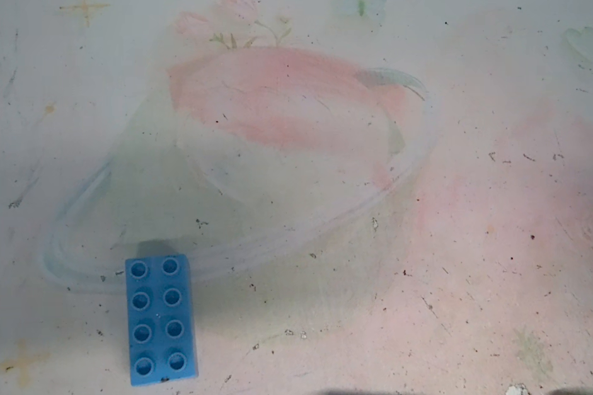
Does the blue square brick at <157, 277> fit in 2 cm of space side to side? Nope.
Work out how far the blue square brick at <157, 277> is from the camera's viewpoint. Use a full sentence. Relative to the camera, the blue square brick at <157, 277> sits at a depth of 23 cm.
